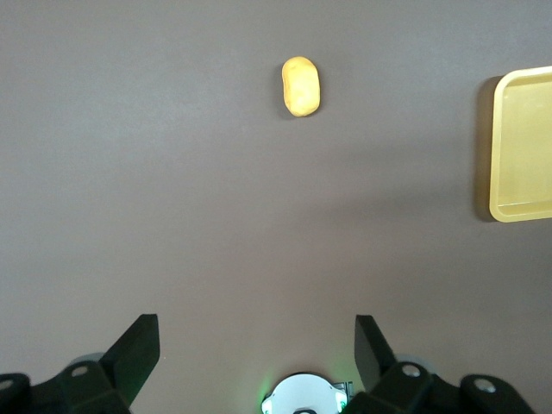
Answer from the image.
How wide is the potato where the fingers would close on it (m)? Number only.
0.060
Give an estimate of the overall length of the potato. Measure in m. Number only.
0.096
Could you estimate how far the potato is from the camera (m)? Number only.
0.529
